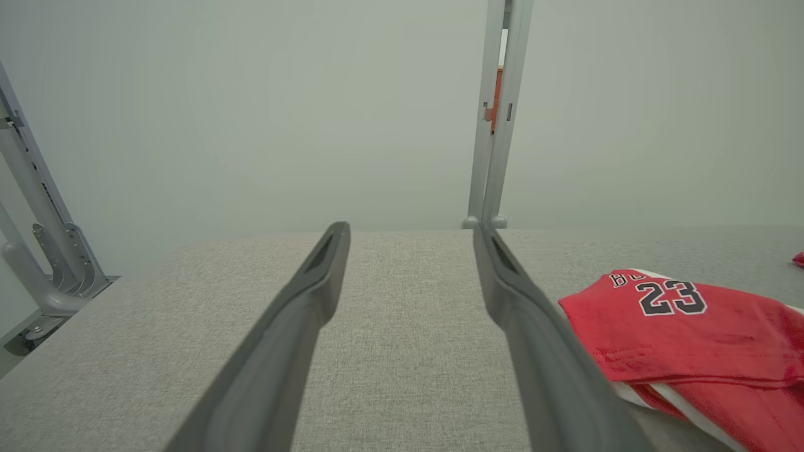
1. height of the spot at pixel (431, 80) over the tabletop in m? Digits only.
0.165
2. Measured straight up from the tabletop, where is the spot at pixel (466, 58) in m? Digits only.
0.202
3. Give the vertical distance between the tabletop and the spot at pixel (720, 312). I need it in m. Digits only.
0.061
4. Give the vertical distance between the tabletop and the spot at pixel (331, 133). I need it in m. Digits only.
0.071
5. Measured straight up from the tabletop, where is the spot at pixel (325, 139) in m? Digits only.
0.058
